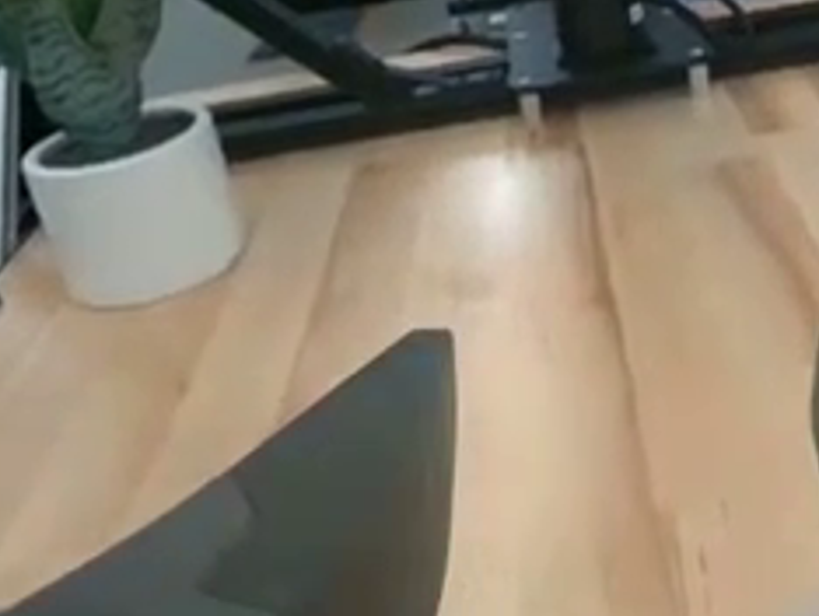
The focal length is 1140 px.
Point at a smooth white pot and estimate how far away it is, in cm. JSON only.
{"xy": [138, 215], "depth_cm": 54.2}
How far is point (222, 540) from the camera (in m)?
0.064
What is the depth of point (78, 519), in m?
0.405
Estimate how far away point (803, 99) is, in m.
0.661
